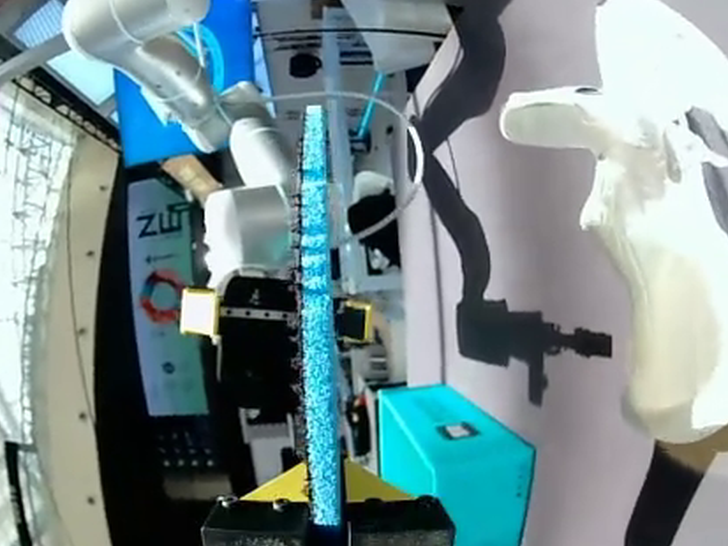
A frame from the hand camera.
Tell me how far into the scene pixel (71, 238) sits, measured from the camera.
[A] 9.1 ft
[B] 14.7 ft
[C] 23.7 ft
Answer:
[B] 14.7 ft
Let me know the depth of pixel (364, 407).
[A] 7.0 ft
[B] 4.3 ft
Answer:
[A] 7.0 ft
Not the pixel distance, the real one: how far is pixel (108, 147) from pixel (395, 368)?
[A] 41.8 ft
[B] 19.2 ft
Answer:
[B] 19.2 ft
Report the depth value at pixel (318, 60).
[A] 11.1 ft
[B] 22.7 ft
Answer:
[A] 11.1 ft
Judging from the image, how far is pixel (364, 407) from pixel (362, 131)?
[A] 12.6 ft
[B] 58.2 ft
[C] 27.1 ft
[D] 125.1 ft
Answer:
[A] 12.6 ft
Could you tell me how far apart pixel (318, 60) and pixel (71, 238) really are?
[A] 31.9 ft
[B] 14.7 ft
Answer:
[B] 14.7 ft
